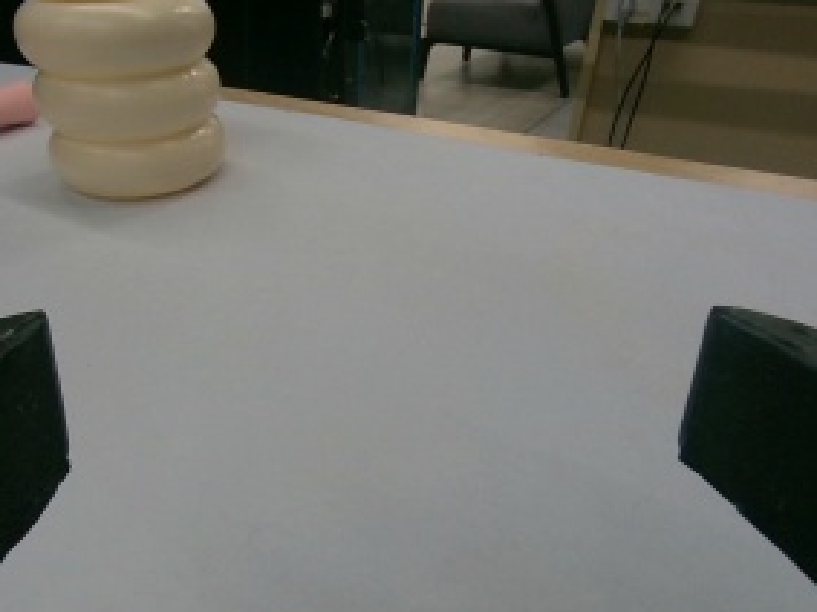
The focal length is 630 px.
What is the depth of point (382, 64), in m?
1.810
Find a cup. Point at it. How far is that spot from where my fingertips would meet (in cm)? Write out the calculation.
Where the fingertips would meet: pixel (378, 391), depth ≈ 11.2 cm
Cup: pixel (122, 90), depth ≈ 32.2 cm
Forward = object depth - fingertip depth = 32.2 - 11.2 = 21.0 cm
Right of the fingertips ≈ -11.5 cm
Down from the fingertips ≈ -13.9 cm
Straight-line distance = √(forward² + right² + down²) = √(21.0² + (-11.5)² + (-13.9)²) = 27.7 cm
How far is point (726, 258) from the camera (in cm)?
29.2
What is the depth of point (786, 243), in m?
0.305
